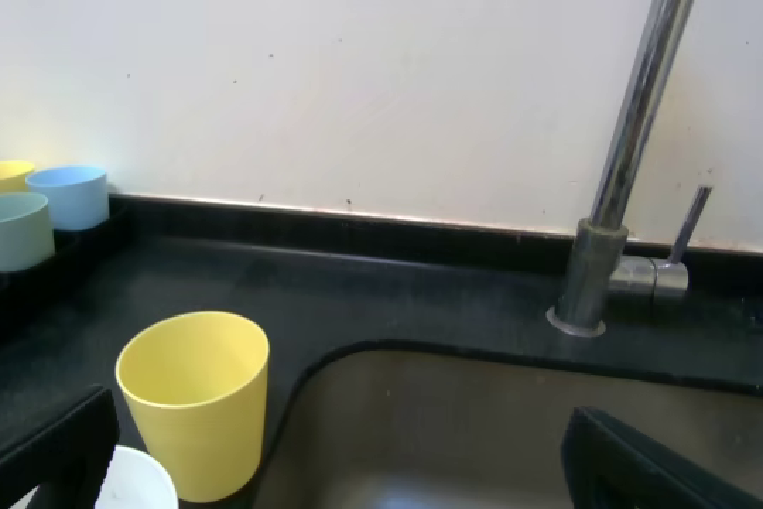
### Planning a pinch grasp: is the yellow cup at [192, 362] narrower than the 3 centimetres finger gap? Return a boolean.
False

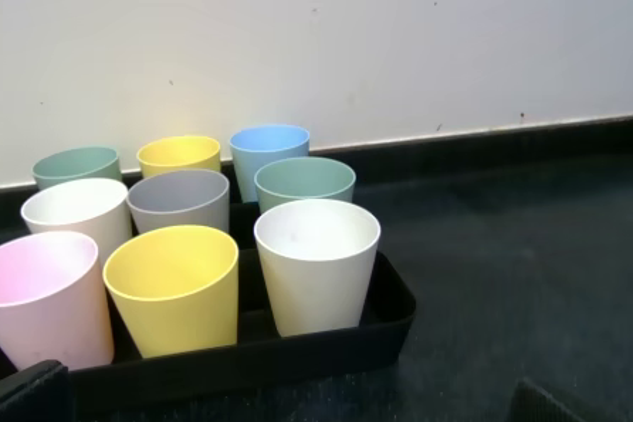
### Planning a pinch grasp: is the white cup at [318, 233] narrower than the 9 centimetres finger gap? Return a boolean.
True

